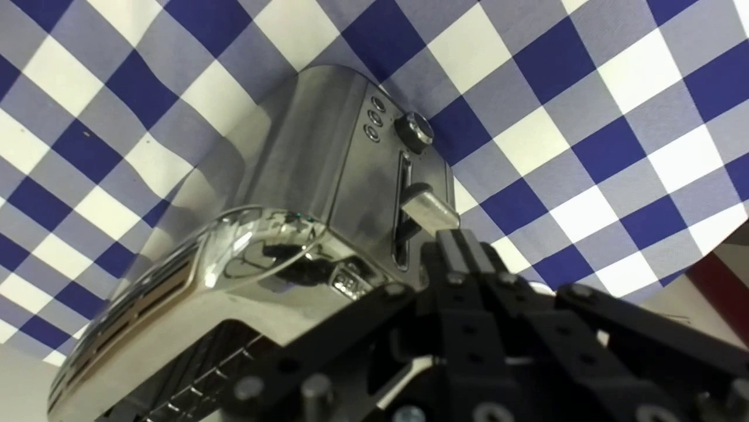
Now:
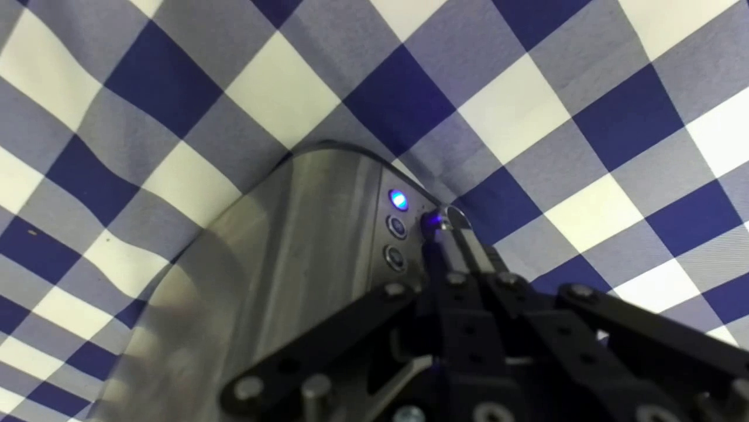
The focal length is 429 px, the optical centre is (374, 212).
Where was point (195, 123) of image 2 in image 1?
[228, 45]
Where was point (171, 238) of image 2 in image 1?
[197, 145]
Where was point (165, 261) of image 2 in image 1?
[190, 166]
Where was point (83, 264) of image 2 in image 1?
[124, 166]
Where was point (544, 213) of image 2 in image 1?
[493, 139]
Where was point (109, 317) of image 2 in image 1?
[137, 219]
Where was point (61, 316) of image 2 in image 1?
[97, 215]
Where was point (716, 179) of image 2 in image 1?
[623, 116]
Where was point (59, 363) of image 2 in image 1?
[89, 263]
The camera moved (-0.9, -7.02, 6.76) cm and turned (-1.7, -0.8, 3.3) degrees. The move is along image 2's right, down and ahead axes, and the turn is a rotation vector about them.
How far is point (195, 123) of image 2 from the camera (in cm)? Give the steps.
In image 1: (228, 45)
Lens distortion: small
Corrected for the turn = (228, 45) rotated by (1.7, 0.8, -3.3) degrees = (223, 40)
Shift in y = 40 - 123 = -83 px
Pixels from centre = 40 - 212 = -172 px
Depth = (focal length * move down - pixels from centre * move ahead) / shift = (429 * (-7.02) - (-172) * 6.76) / (-83) = (-3011.58 - (-1162.72)) / (-83) = -1848.86 / (-83) = 22.3 cm
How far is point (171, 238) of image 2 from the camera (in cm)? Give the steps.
In image 1: (197, 145)
Lens distortion: small
Corrected for the turn = (197, 145) rotated by (1.7, 0.8, -3.3) degrees = (199, 142)
Shift in y = 142 - 238 = -96 px
Pixels from centre = 142 - 212 = -70 px
Depth = (focal length * move down - pixels from centre * move ahead) / shift = (429 * (-7.02) - (-70) * 6.76) / (-96) = (-3011.58 - (-473.2)) / (-96) = -2538.38 / (-96) = 26.4 cm
